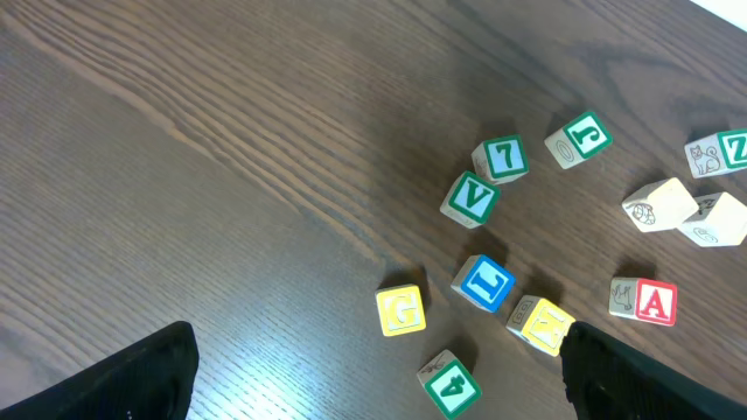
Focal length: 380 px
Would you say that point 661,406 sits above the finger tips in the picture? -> No.
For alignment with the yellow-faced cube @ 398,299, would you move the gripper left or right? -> Hmm, right.
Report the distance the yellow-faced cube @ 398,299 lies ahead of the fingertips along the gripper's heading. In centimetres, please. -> I'd say 13.8 cm.
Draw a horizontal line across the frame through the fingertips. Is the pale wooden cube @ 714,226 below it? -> No.
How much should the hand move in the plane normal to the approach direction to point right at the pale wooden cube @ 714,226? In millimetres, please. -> Move 252 mm right and 62 mm down.
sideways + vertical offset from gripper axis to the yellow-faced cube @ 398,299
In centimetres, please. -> Go 1.6 cm right and 9.8 cm down.
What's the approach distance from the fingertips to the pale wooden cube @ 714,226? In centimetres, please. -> 17.6 cm forward.
